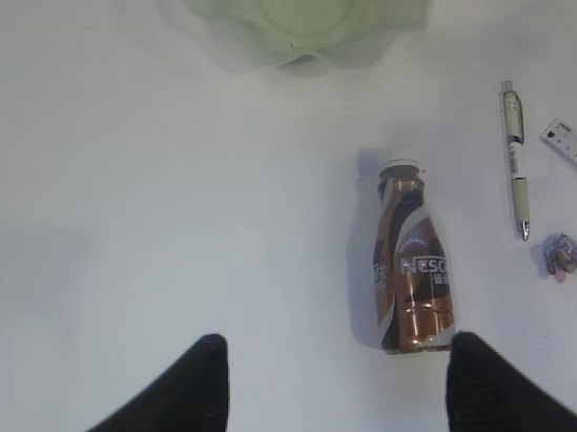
Operator: which way to nudge the arm for the brown Nescafe coffee bottle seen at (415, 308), left or right
Robot: right
Operator: Report the distance the brown Nescafe coffee bottle lies ahead of the fingertips along the gripper's heading. (Unit: cm)
Robot: 23
